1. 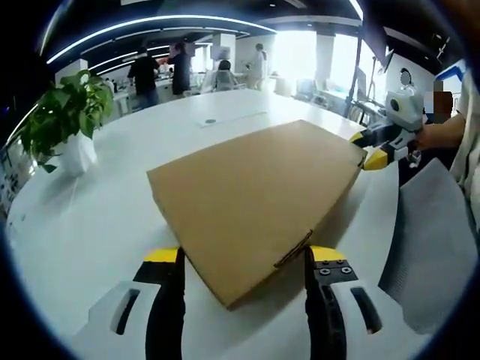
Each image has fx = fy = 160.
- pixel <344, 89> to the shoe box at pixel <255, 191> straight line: 4.79 metres
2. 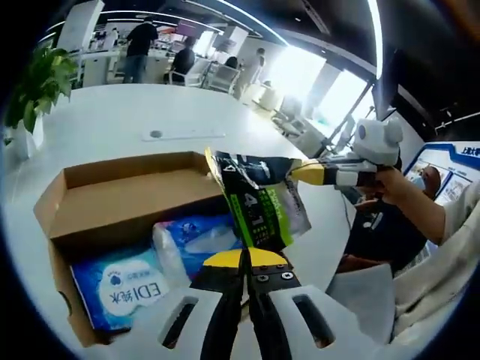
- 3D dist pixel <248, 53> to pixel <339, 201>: 6.10 metres
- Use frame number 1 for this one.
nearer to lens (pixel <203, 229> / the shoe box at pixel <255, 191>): Pixel <203, 229>
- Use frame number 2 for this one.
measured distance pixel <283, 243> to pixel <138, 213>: 0.17 metres
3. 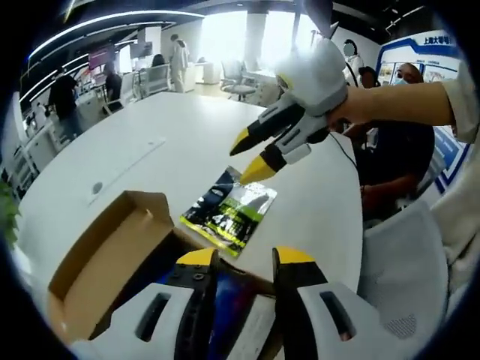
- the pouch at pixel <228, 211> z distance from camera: 0.28 metres
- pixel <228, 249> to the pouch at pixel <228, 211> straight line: 0.07 metres
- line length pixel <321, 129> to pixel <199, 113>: 0.54 metres
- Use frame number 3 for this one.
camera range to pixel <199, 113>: 0.58 metres
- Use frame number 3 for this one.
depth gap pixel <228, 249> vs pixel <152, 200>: 0.06 metres
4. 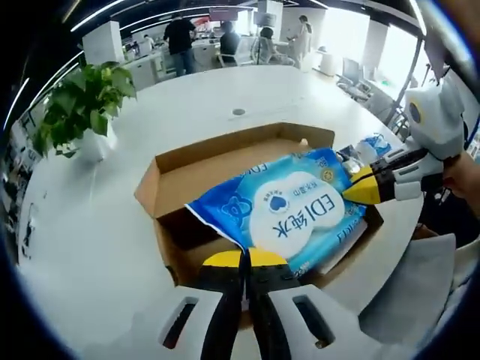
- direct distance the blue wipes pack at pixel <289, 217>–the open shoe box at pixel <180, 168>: 0.24 metres
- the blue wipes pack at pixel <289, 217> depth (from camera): 0.13 metres
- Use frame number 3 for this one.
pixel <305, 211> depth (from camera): 0.29 metres
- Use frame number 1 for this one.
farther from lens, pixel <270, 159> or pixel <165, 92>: Pixel <165, 92>
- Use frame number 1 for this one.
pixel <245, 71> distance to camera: 3.24 metres
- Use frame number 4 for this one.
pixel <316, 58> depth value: 3.15 metres
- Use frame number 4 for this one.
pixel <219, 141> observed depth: 0.32 metres
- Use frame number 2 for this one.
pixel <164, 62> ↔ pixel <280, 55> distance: 4.03 metres
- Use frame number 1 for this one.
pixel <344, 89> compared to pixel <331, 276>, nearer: Pixel <331, 276>
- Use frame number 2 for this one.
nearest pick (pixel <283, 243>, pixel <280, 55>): Pixel <283, 243>
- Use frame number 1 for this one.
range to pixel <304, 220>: 0.11 metres
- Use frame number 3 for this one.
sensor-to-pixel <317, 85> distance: 0.12 metres
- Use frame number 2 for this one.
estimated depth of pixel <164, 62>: 1.90 metres
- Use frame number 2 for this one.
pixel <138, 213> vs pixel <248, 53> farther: Pixel <248, 53>
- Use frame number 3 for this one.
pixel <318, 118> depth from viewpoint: 0.16 metres
